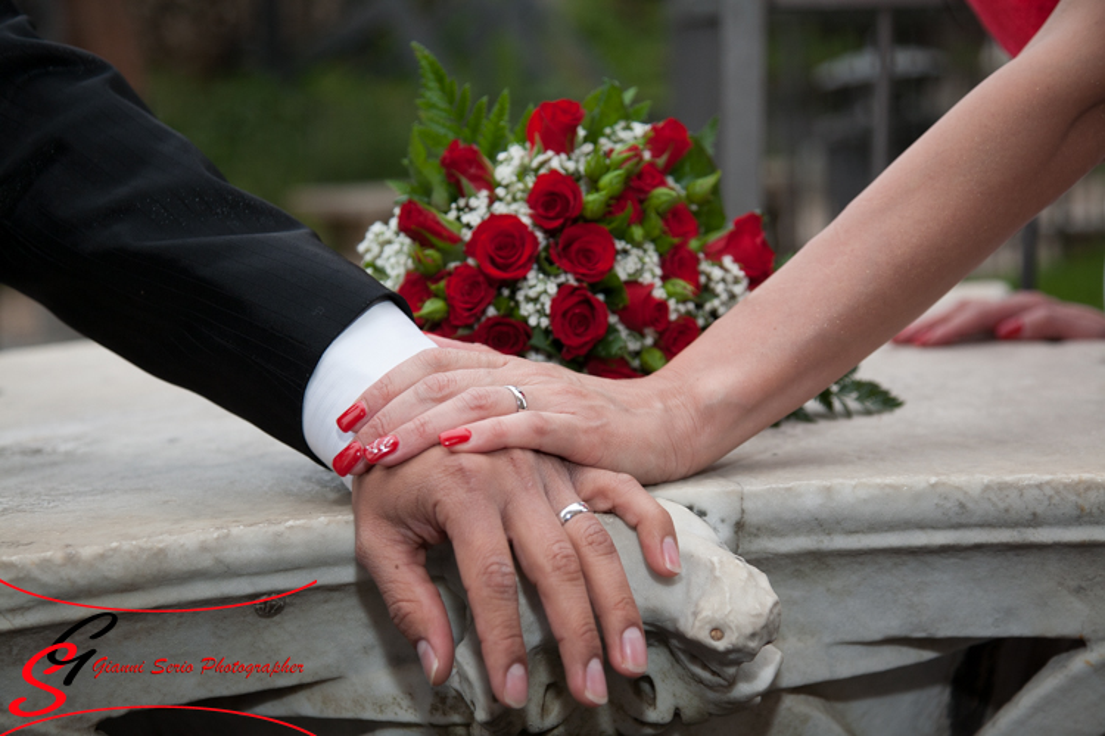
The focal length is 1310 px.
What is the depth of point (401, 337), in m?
0.690
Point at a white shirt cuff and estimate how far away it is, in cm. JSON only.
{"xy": [355, 373], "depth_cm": 67.3}
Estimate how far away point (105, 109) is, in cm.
71.2
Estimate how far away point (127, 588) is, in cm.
63.6
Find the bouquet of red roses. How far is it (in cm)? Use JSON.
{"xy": [562, 230], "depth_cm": 81.6}
